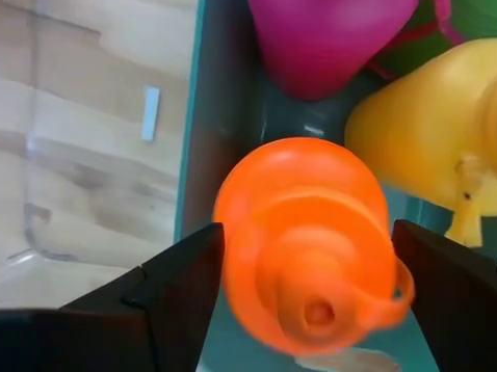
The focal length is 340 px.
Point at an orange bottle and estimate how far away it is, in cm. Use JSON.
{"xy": [301, 232], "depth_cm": 8.9}
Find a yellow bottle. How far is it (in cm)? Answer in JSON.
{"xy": [473, 112], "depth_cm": 11.7}
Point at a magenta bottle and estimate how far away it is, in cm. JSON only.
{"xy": [329, 35], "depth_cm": 13.0}
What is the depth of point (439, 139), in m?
0.128
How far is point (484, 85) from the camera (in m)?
0.117
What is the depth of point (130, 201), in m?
0.268
